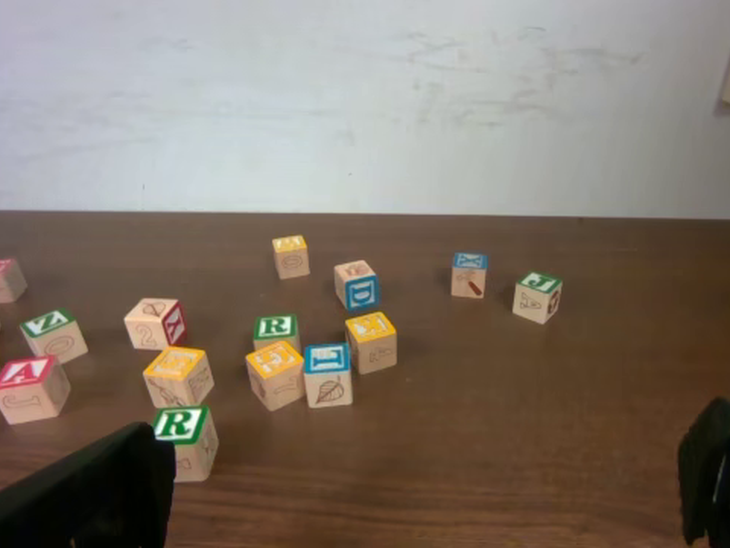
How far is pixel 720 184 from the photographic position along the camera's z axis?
56.2cm

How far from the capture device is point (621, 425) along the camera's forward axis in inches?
12.24

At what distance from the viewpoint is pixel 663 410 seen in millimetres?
320

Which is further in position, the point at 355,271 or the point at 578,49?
the point at 578,49

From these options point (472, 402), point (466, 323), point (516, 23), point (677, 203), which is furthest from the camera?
point (677, 203)

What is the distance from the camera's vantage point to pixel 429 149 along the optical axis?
1.905 ft

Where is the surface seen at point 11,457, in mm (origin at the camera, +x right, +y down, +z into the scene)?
(-218, 113, 320)

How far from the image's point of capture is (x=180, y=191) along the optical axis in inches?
25.31

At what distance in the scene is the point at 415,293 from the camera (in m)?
0.463

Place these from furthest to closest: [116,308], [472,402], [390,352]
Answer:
[116,308], [390,352], [472,402]

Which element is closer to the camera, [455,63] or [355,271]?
[355,271]

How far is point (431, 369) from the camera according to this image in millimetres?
370

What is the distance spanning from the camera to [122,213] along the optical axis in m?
0.660

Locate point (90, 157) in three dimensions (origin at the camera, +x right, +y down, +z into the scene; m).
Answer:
(-0.338, -0.144, 0.632)

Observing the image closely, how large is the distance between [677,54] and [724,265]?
0.230 meters

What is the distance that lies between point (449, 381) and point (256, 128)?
391 millimetres

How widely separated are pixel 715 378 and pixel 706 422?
33.1 cm

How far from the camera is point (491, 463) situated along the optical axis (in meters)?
0.293

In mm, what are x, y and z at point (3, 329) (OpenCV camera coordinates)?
(-307, 47, 442)

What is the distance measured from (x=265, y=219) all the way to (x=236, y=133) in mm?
108

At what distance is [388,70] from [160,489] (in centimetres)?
52.4

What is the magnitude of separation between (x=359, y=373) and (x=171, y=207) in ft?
1.349

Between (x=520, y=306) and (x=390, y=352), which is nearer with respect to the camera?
(x=390, y=352)
